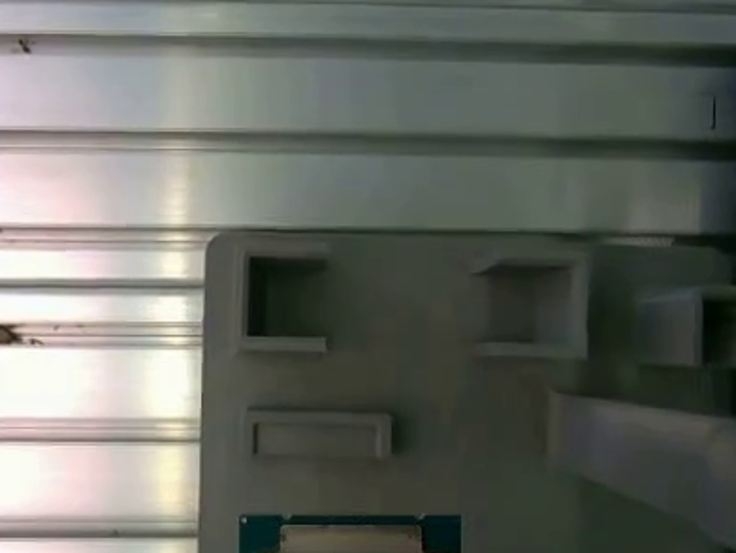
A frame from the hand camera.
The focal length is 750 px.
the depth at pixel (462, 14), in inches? 12.8 inches
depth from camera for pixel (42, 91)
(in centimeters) 30.1 centimeters
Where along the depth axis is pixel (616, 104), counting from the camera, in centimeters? 32.8 centimeters
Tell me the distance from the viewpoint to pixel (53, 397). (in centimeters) 29.2 centimeters
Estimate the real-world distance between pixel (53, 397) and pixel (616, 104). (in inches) 10.4 inches
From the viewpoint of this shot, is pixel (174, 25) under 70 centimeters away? Yes
